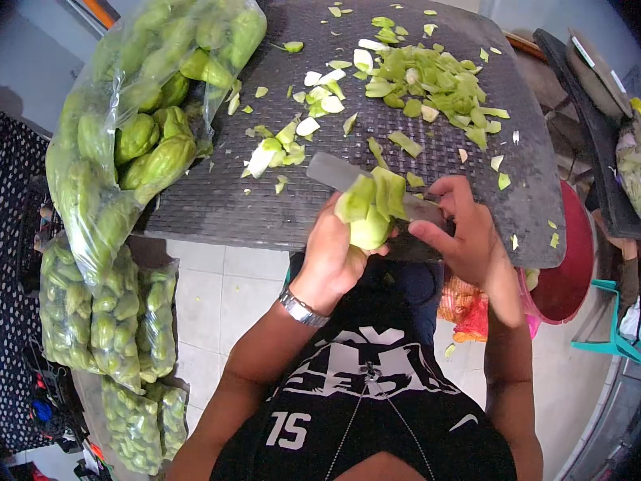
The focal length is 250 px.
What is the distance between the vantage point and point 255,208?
375mm

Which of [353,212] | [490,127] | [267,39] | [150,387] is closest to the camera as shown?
[353,212]

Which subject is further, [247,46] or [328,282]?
[247,46]

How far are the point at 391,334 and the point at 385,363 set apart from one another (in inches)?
2.24

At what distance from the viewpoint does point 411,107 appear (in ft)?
1.185

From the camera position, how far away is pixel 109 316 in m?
0.658

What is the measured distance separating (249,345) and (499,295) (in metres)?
0.329

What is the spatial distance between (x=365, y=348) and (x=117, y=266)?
970 mm

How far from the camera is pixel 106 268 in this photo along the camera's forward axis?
284 mm

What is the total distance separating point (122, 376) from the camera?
0.639 metres

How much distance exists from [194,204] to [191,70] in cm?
27.2

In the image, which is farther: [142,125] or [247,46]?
[247,46]

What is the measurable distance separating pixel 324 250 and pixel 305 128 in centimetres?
24.5

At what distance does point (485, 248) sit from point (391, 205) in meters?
0.119

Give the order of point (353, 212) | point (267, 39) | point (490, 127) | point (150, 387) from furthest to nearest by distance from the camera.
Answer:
1. point (150, 387)
2. point (267, 39)
3. point (490, 127)
4. point (353, 212)

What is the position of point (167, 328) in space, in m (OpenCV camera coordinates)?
(-0.708, 0.411, 0.942)

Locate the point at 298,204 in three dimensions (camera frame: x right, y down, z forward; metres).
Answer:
(-0.032, -0.053, 0.370)

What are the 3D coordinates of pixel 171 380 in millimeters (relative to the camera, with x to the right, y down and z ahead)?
(-762, 730, 957)

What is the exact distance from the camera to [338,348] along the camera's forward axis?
339mm

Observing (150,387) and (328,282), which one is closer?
(328,282)

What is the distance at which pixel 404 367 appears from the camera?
28.1 centimetres

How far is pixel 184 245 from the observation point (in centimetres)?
109.4

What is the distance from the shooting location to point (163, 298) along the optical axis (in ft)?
3.101
